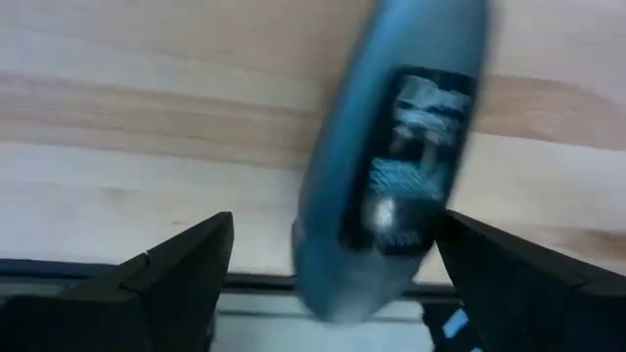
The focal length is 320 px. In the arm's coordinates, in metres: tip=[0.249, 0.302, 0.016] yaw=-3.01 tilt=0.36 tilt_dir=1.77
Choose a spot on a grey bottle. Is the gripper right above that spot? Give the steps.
Grey bottle: at (392, 167)
Spot straight below the gripper: (342, 229)
Offset right in the picture ≈ 0.010 m
Offset up in the picture ≈ 0.035 m
Picture right, in the arm's axes = (cos(yaw), sin(yaw)) = (cos(-3.01), sin(-3.01)) = (-0.991, -0.131)
Picture up, in the arm's axes = (-sin(yaw), cos(yaw)) = (0.131, -0.991)
Move = offset right * picture right + offset up * picture up = 0.010 * (-0.991, -0.131) + 0.035 * (0.131, -0.991) = (-0.005, -0.036) m
New position = tip + move = (0.249, 0.302) + (-0.005, -0.036) = (0.244, 0.266) m
Length of the move = sqrt((-0.005)^2 + (-0.036)^2) = 0.036 m
Lined up (within 0.02 m)? 0.036 >= 0.02, so no
